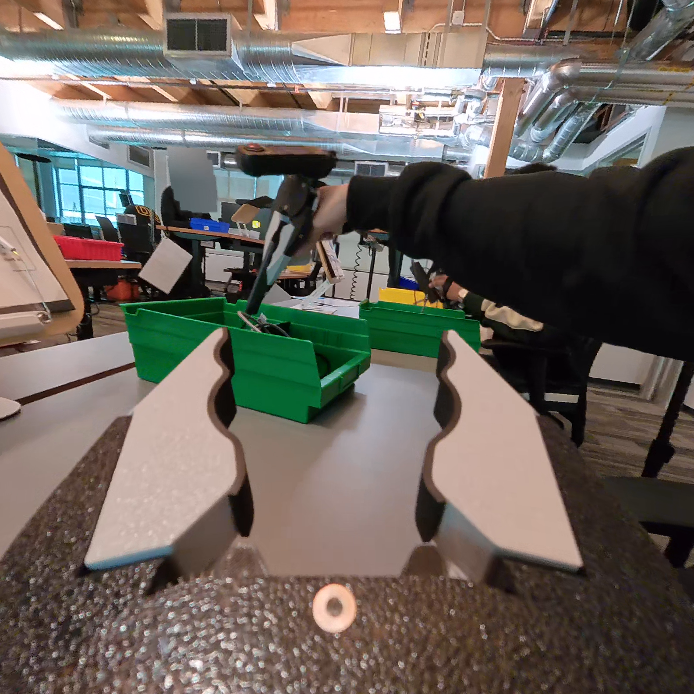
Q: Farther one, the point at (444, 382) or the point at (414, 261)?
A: point at (414, 261)
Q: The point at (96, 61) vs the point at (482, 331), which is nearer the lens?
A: point at (482, 331)
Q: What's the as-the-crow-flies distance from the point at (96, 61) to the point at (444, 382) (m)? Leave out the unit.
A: 5.33
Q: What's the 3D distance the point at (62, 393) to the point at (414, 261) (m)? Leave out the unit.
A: 1.32
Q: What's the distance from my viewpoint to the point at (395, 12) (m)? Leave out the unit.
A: 3.28
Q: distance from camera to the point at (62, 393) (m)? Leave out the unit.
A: 0.41
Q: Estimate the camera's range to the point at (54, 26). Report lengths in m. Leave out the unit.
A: 4.13
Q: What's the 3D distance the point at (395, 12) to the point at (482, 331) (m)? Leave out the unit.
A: 3.61
